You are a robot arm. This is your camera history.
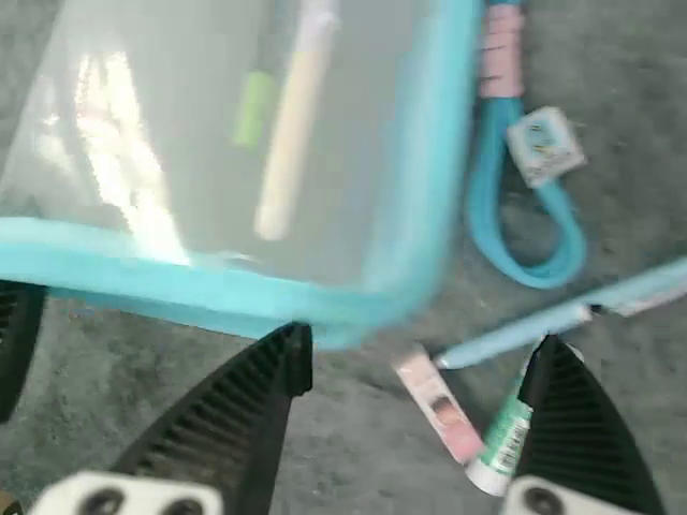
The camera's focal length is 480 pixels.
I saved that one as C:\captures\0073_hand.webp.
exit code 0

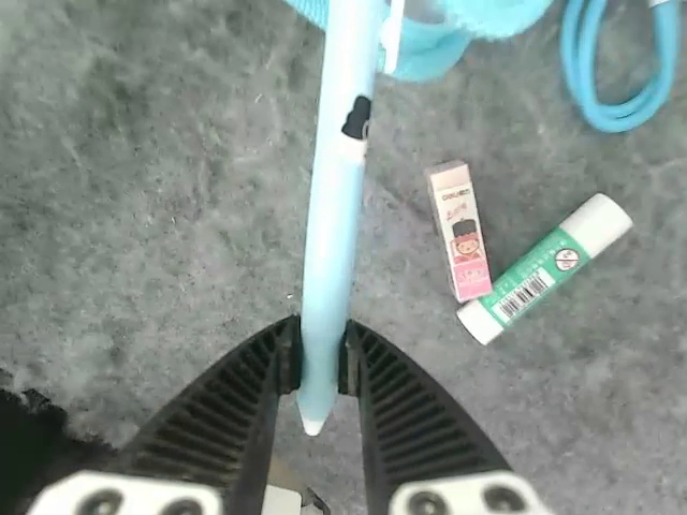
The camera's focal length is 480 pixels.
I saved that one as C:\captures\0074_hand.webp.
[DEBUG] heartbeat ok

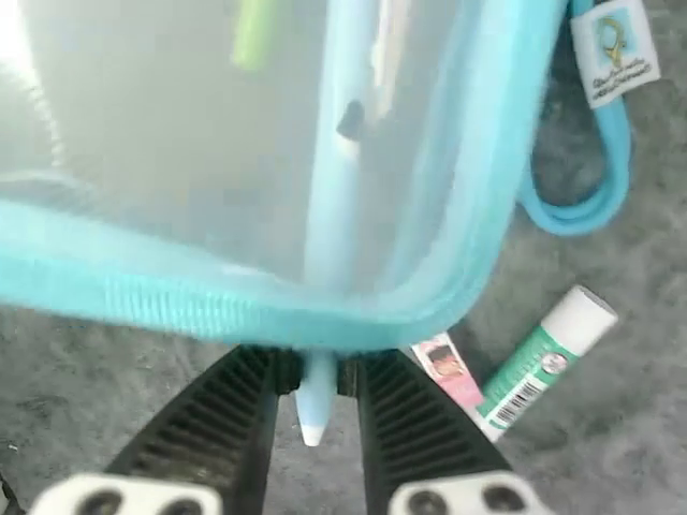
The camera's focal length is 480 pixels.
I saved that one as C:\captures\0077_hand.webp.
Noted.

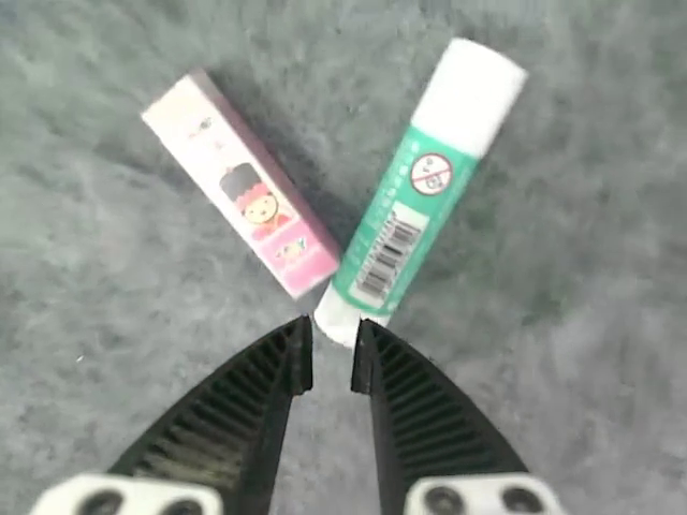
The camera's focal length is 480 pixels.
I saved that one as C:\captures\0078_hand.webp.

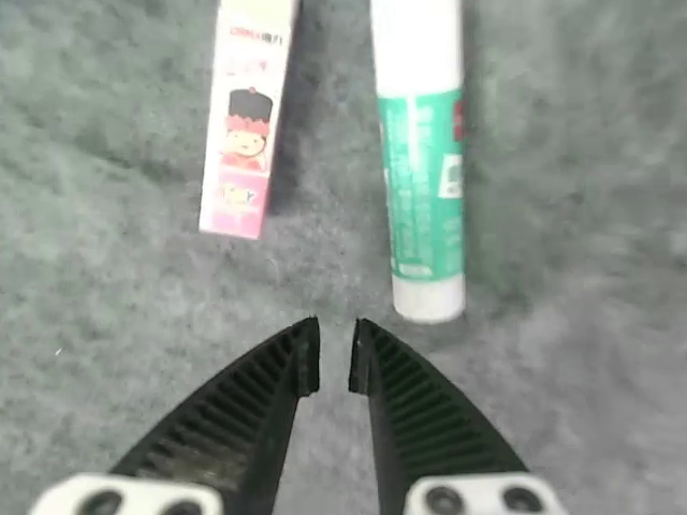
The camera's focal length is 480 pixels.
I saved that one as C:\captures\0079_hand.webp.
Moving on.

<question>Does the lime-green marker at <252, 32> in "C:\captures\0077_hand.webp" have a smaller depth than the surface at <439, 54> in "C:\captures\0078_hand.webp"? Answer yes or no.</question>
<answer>no</answer>
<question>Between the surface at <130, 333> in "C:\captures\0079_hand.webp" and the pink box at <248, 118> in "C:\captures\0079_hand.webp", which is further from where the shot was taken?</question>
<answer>the surface at <130, 333> in "C:\captures\0079_hand.webp"</answer>
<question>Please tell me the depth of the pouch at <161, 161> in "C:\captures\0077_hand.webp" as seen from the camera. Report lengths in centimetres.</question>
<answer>15.6 cm</answer>
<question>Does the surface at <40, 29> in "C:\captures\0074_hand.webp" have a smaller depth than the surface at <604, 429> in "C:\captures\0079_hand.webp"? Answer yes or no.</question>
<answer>no</answer>
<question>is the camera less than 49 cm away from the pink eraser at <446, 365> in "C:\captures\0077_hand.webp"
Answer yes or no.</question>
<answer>yes</answer>
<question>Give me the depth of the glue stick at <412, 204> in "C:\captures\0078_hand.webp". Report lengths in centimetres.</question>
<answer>11.9 cm</answer>
